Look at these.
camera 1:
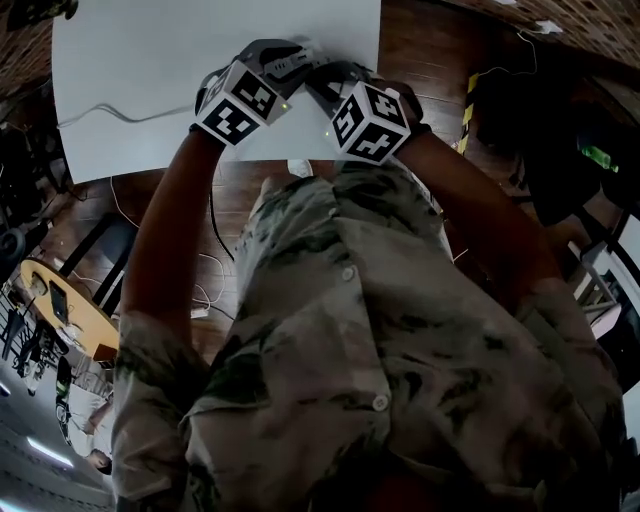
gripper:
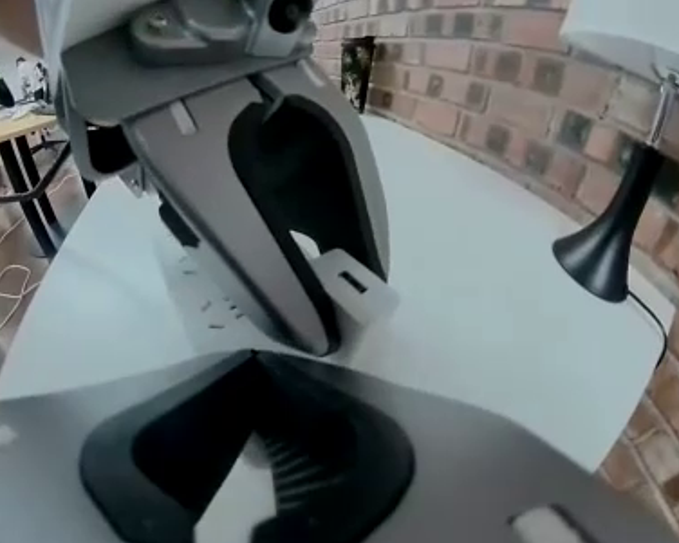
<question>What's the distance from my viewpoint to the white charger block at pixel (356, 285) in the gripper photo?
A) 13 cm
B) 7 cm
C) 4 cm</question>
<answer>A) 13 cm</answer>
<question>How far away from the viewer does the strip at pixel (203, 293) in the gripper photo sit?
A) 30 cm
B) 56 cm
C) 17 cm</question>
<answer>C) 17 cm</answer>
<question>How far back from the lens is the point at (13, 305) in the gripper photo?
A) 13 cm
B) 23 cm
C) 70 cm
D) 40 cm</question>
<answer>C) 70 cm</answer>
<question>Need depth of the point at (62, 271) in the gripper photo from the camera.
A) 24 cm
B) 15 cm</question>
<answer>B) 15 cm</answer>
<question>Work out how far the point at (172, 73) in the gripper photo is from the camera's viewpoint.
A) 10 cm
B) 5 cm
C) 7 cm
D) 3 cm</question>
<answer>C) 7 cm</answer>
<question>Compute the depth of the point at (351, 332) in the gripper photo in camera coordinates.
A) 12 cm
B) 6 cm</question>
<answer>A) 12 cm</answer>
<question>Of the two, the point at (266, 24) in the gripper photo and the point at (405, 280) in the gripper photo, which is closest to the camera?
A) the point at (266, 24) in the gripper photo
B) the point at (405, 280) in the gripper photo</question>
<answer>A) the point at (266, 24) in the gripper photo</answer>
